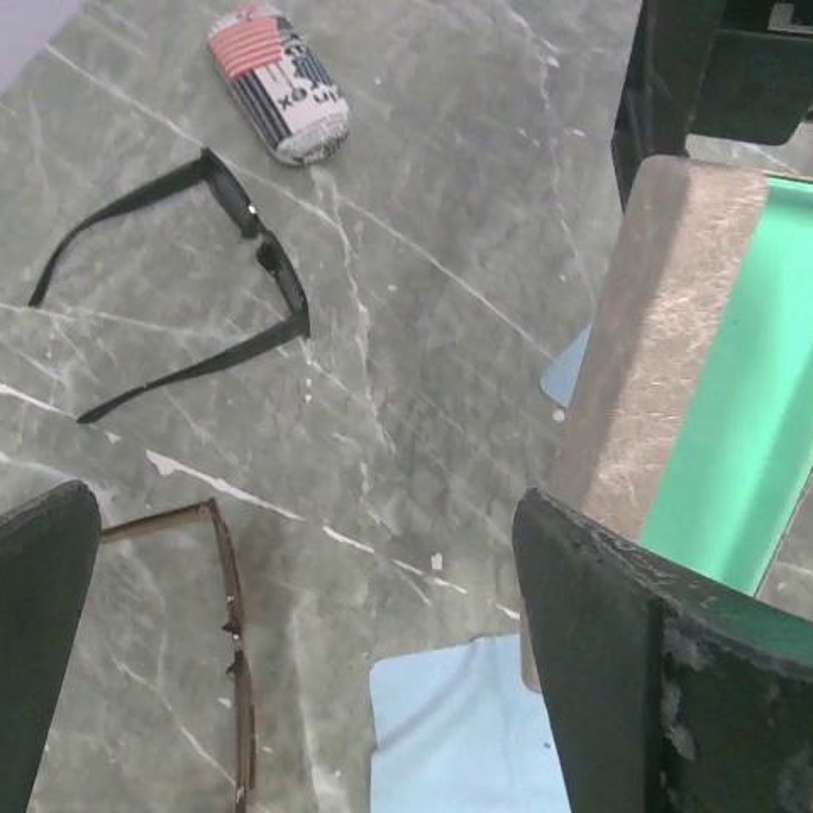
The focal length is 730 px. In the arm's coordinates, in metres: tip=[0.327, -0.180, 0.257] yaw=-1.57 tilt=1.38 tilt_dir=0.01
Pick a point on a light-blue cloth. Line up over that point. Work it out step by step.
Light-blue cloth: at (466, 757)
Going straight down, the gripper lands at: (347, 678)
Error right in the picture ~ 0.056 m
Error up in the picture ~ -0.036 m
Picture right, in the arm's axes = (cos(yaw), sin(yaw)) = (cos(-1.57), sin(-1.57)) = (0.001, -1.000)
Picture up, in the arm's axes = (-sin(yaw), cos(yaw)) = (1.000, 0.001)
Move = error right * picture right + error up * picture up = 0.056 * (0.001, -1.000) + (-0.036) * (1.000, 0.001) = (-0.036, -0.056) m
Goal = tip + move = (0.327, -0.180) + (-0.036, -0.056) = (0.291, -0.236) m
Length of the move = sqrt((-0.036)**2 + (-0.056)**2) = 0.067 m
Lined up to begin with (within 0.02 m)? 0.067 >= 0.02, so no
